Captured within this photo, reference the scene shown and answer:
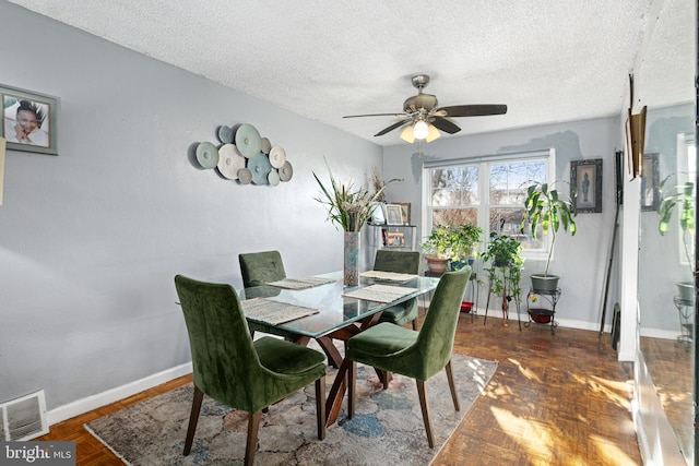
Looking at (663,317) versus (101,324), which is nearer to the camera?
(663,317)

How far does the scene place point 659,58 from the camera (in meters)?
1.47

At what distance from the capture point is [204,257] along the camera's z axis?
2.83 meters

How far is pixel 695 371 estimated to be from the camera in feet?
2.98

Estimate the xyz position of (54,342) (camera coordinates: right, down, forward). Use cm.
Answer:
(-168, 62, 204)

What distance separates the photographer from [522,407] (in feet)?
7.37

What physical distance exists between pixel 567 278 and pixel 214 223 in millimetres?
3725

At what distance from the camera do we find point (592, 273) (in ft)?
12.7

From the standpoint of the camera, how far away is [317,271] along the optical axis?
399 cm

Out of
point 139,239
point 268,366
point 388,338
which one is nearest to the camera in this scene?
point 268,366

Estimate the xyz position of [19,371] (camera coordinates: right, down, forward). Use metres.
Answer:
(-1.77, 0.74, 1.92)

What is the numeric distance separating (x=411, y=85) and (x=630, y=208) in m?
2.02

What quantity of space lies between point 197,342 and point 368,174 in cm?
367

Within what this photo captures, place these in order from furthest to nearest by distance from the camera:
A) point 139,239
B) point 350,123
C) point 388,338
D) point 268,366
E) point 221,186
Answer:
point 350,123
point 221,186
point 139,239
point 388,338
point 268,366

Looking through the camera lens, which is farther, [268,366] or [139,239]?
[139,239]

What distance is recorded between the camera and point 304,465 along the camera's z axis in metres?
1.69

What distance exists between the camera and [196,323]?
1.55 metres

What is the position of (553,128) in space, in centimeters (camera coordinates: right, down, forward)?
(230, -118, 406)

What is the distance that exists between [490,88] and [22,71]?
3.15m

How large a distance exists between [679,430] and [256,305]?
1722 mm

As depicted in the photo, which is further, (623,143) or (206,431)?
(623,143)

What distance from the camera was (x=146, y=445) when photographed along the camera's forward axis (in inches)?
71.8

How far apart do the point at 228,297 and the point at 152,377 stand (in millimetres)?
1637
